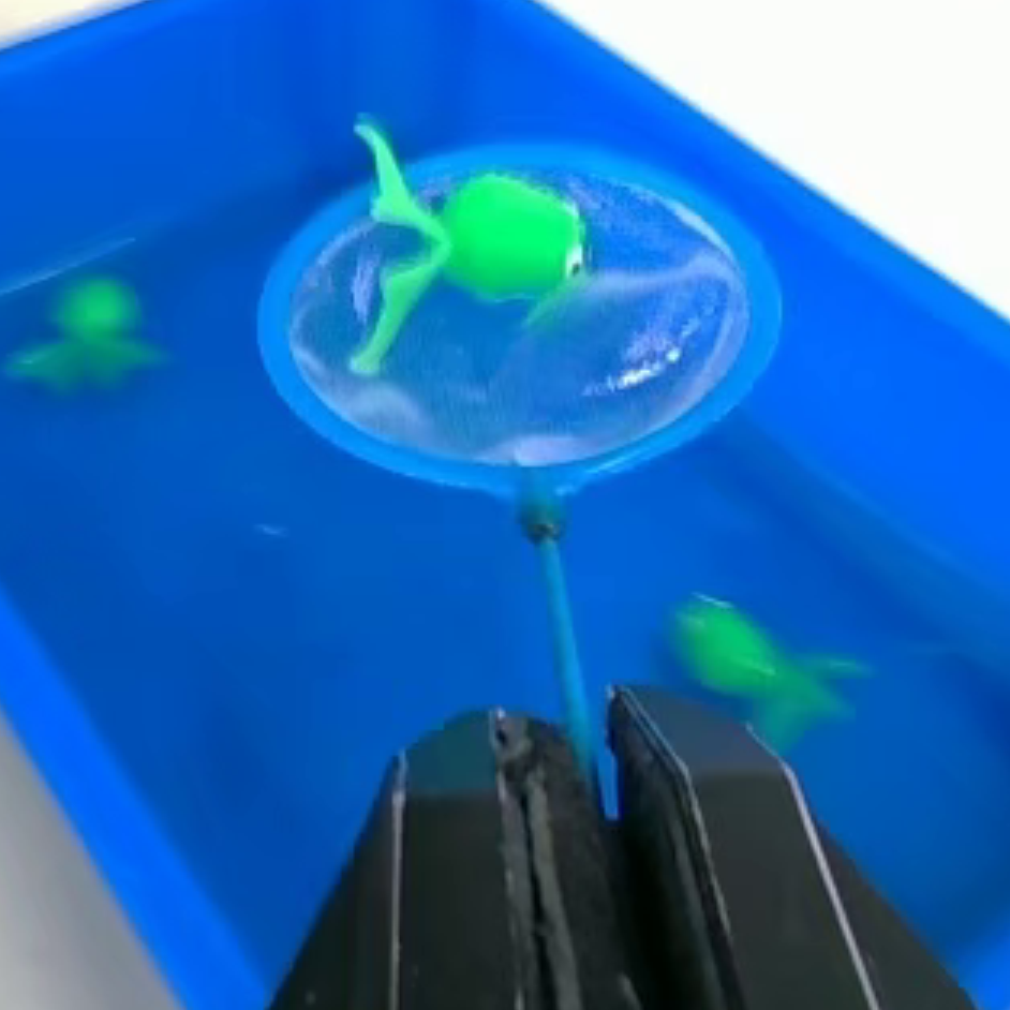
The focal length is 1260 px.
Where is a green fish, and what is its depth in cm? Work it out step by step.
Pixel: (734, 661)
Edges: (673, 641), (840, 716)
Span in pixels = √((840 - 673)² + (716 - 641)²) = 183 px
Actual span ≈ 3.8 cm
Depth = focal length · actual span / span in pixels = 1260 · 3.8 / 183 = 26.2 cm
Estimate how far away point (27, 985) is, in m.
0.24
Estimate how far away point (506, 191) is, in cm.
18.4
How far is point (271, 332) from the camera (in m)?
0.18
